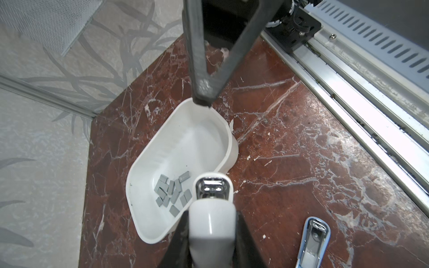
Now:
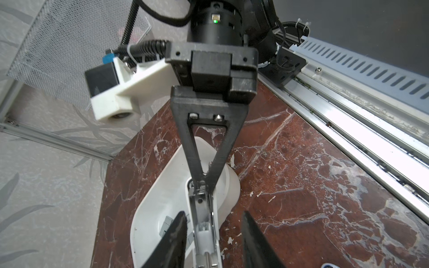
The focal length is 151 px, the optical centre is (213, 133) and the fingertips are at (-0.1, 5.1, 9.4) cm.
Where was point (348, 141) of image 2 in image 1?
[348, 114]
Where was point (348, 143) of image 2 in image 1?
[348, 116]
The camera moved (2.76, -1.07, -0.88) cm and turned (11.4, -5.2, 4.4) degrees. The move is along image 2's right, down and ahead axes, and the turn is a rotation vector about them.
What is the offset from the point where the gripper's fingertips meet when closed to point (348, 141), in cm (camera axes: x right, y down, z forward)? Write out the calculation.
Match in image 1: (348, 114)
Lens distortion: small
Without the rotation = (348, 114) rotated by (-11.4, 5.2, -4.4) degrees = (372, 132)
Shift in x = 372 - 348 = 24 px
Pixels from centre = 372 - 213 = 159 px
Depth = (focal length * move right - pixels from centre * move ahead) / shift = (151 * 2.76 - 159 * (-0.88)) / 24 = (416.76 - (-139.92)) / 24 = 556.68 / 24 = 23.2 cm
Right of the camera = (x - centre x) * depth / focal length = (348 - 213) * 23.2 / 151 = 20.7 cm
Down from the camera = (y - centre y) * depth / focal length = (141 - 133) * 23.2 / 151 = 1.2 cm
Offset = (right, down, depth) - fingertips = (20.7, 1.2, 23.2) - (-0.1, 5.1, 9.4) = (20.8, -3.9, 13.8) cm
Between the fingers? no
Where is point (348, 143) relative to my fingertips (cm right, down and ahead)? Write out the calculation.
Match in image 1: (348, 116)
Lens distortion: small
Without the rotation = (348, 116) rotated by (-11.4, 5.2, -4.4) degrees = (373, 134)
Shift in x = 373 - 348 = 25 px
Pixels from centre = 373 - 213 = 160 px
Depth = (focal length * move right - pixels from centre * move ahead) / shift = (151 * 2.76 - 160 * (-0.88)) / 25 = (416.76 - (-140.8)) / 25 = 557.56 / 25 = 22.3 cm
Right of the camera = (x - centre x) * depth / focal length = (348 - 213) * 22.3 / 151 = 19.9 cm
Down from the camera = (y - centre y) * depth / focal length = (143 - 133) * 22.3 / 151 = 1.5 cm
Offset = (right, down, depth) - fingertips = (19.9, 1.5, 22.3) - (-0.1, 5.1, 9.4) = (20.0, -3.6, 12.9) cm
Between the fingers? no
